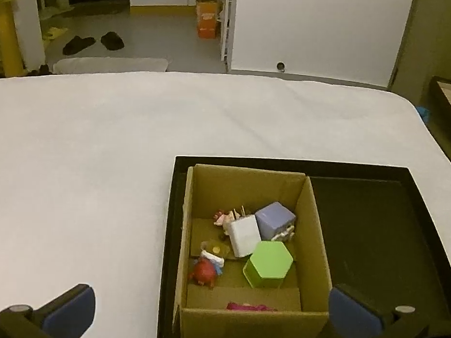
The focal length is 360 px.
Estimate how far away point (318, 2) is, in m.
1.465
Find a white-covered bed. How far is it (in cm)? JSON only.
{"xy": [23, 169], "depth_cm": 56.7}
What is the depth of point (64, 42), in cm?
209.5
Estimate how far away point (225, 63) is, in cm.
191.7
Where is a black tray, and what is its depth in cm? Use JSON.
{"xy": [429, 228], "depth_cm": 48.4}
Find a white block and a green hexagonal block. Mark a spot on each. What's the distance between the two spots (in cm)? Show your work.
White block: pixel (244, 237), depth: about 43.4 cm
Green hexagonal block: pixel (267, 264), depth: about 39.5 cm
Difference in the image plane: about 3.5 cm
Depth difference = 43.4 - 39.5 = 3.9 cm
Distance = sqrt(difference in the image plane^2 + depth difference^2) = sqrt(3.5^2 + 3.9^2) = 5.2 cm
